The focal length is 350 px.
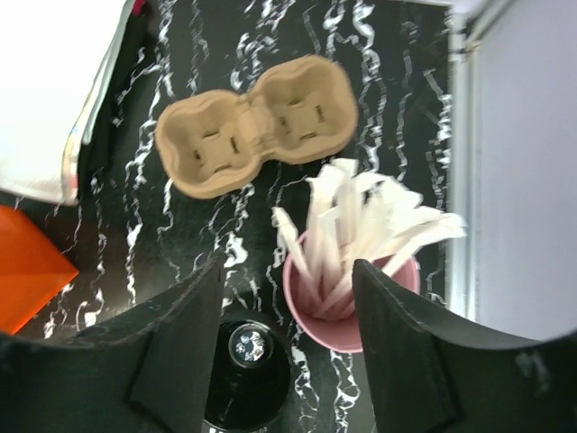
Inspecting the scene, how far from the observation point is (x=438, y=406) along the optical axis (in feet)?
0.210

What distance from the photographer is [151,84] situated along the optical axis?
45.0 cm

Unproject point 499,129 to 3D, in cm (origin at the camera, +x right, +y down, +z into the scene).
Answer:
(25.3, -11.0, 42.5)

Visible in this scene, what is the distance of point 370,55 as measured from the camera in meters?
0.463

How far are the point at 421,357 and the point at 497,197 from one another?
41.8cm

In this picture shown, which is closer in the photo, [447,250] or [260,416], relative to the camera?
[260,416]

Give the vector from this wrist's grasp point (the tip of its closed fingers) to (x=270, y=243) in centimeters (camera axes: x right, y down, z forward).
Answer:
(-2.4, 0.8, 28.0)

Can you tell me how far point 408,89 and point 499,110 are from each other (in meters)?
0.112

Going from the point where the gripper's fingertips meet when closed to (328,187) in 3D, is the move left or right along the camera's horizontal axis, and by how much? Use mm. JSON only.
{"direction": "right", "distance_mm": 25}

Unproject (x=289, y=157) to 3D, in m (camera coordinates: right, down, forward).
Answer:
(-0.002, -0.067, 0.376)

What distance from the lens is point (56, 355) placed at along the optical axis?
43 millimetres

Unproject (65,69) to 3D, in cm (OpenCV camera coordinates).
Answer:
(-25.7, -17.0, 39.5)

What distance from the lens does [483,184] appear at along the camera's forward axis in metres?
0.452

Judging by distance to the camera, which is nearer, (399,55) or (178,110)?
(178,110)

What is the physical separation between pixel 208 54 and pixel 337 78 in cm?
18.5

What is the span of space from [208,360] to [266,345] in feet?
0.852

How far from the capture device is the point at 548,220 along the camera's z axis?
1.111ft

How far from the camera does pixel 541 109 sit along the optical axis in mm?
359

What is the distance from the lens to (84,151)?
40.9 centimetres

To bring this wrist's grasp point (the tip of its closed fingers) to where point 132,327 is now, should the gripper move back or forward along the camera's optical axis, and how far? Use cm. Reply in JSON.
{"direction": "back", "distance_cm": 6.9}

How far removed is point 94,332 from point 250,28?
1.563 feet

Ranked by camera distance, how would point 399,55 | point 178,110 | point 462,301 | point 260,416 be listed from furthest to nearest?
point 399,55 > point 462,301 > point 178,110 > point 260,416

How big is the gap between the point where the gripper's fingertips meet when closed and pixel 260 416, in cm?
19.1

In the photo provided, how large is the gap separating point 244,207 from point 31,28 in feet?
1.023

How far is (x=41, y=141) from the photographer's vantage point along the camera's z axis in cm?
40.3

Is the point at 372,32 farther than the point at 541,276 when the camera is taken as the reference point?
Yes

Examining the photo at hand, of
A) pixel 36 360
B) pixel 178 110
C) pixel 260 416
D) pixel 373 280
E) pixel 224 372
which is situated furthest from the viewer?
pixel 178 110
